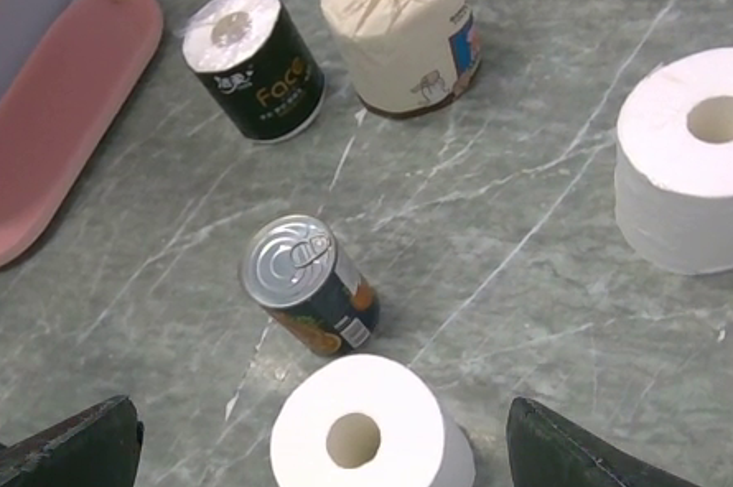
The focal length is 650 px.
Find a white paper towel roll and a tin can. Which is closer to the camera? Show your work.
White paper towel roll: pixel (723, 130), depth ≈ 40.3 cm
Tin can: pixel (295, 270), depth ≈ 44.9 cm
Comparison: 40.3 < 44.9
Answer: white paper towel roll
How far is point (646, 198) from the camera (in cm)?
41.0
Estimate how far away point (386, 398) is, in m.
0.397
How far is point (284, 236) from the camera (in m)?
0.462
